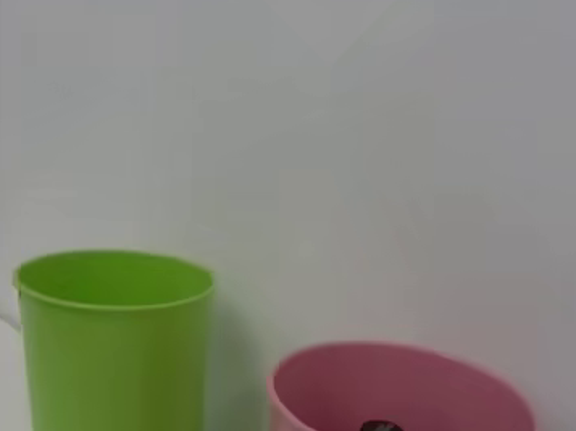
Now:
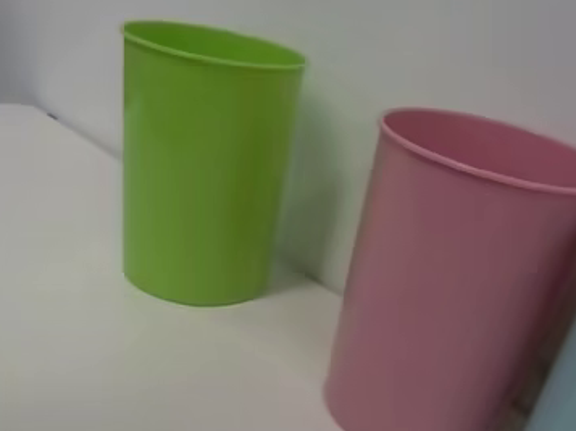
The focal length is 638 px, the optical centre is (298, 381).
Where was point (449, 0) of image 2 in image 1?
[347, 224]
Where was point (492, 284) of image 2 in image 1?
out of view
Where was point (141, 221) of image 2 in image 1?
out of view
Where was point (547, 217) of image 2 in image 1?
out of view
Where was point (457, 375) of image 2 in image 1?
out of view
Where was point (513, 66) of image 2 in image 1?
[418, 289]
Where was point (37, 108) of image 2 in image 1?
out of view
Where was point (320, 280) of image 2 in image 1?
out of view
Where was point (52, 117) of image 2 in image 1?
out of view
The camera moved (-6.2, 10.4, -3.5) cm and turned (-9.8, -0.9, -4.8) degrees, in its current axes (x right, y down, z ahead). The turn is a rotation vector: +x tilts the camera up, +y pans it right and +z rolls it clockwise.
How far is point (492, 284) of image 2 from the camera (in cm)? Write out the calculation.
Same point in image 1: out of view, so can't triangulate
Estimated depth ≈ 39.0 cm
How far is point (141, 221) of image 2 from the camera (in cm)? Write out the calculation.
Same point in image 1: out of view, so can't triangulate
Estimated depth ≈ 58.2 cm
